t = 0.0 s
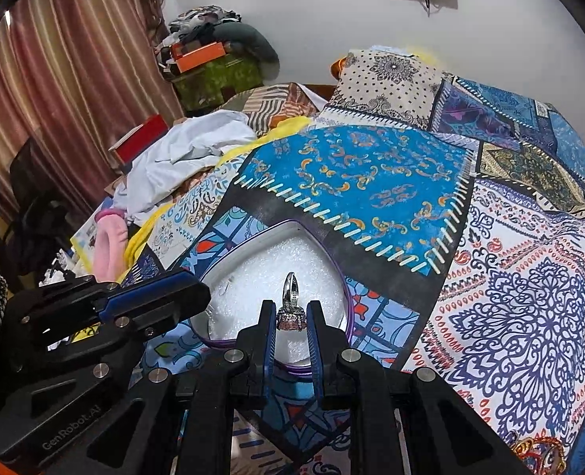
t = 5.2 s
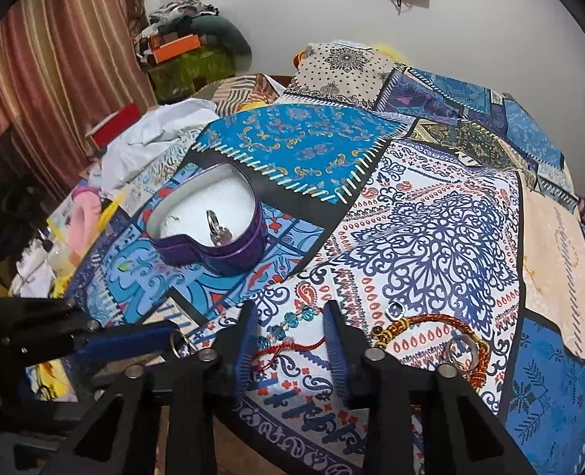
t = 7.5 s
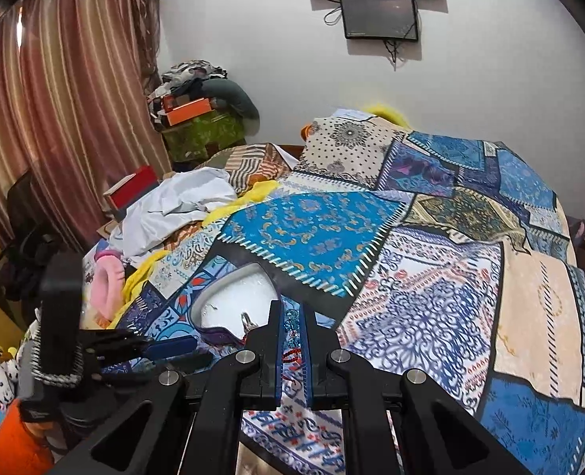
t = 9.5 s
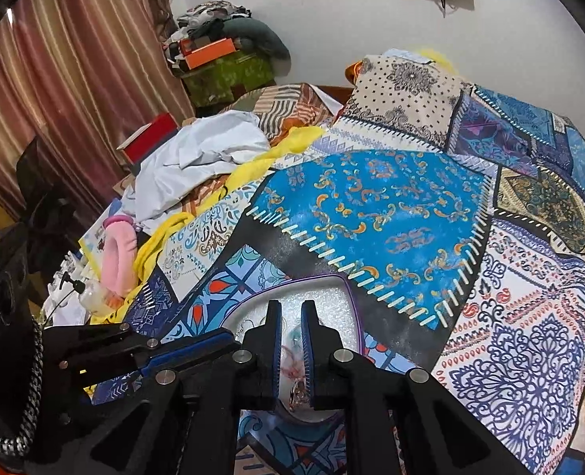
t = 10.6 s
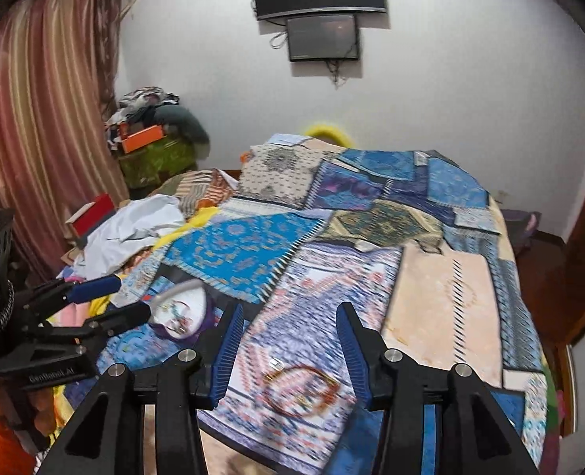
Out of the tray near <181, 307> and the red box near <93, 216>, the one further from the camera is the red box.
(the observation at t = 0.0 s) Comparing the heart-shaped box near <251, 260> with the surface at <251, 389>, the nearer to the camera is the surface at <251, 389>.
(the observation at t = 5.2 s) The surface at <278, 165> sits 10.0 in from the camera.
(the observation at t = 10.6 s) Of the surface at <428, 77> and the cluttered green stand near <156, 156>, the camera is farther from the cluttered green stand near <156, 156>.
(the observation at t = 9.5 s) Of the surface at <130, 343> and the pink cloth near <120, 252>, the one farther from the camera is the pink cloth near <120, 252>.
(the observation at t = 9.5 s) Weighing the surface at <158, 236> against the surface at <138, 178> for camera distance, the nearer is the surface at <158, 236>.
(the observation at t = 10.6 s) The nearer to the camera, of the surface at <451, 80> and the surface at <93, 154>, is the surface at <451, 80>.
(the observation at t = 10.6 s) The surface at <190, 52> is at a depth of 49.5 in.
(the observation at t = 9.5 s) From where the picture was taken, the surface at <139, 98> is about 46.8 in away.
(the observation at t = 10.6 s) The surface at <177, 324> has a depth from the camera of 10.7 in.
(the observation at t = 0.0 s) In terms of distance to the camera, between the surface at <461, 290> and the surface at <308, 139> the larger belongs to the surface at <308, 139>.
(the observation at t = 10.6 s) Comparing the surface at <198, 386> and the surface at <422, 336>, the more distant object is the surface at <422, 336>.
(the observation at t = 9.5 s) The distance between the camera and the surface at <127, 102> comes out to 45.0 in.
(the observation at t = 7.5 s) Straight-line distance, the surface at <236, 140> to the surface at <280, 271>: 64.3 in.
